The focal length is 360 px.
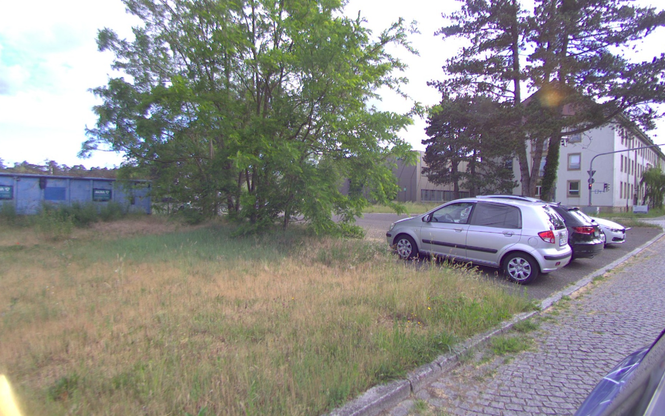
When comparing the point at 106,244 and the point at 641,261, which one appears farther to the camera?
the point at 641,261

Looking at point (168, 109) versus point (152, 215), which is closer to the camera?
point (168, 109)

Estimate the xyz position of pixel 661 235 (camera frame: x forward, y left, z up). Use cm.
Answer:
(1673, -1508, -120)

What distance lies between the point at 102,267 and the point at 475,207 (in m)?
7.04

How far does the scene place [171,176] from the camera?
42.5ft

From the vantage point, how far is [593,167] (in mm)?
38656

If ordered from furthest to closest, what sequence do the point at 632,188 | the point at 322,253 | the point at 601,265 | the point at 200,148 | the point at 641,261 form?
the point at 632,188 → the point at 200,148 → the point at 641,261 → the point at 601,265 → the point at 322,253

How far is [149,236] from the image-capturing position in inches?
342

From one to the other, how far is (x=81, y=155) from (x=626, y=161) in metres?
60.3

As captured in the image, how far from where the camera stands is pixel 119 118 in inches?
464

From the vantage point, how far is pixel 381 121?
25.9ft

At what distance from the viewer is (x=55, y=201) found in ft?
43.1

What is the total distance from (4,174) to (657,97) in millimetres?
29259

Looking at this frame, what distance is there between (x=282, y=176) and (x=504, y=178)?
4904cm

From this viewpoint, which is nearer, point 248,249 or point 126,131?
point 248,249

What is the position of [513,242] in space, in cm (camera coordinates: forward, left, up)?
(668, -333, -61)

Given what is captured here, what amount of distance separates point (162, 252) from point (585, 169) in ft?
177

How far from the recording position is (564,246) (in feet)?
22.3

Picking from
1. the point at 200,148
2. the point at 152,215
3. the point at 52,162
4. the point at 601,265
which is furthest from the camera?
the point at 52,162

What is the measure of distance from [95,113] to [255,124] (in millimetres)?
5875

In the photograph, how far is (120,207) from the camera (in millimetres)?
12530

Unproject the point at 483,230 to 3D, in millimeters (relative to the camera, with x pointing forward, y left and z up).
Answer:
(7070, -2940, -414)

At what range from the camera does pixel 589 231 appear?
8227 mm
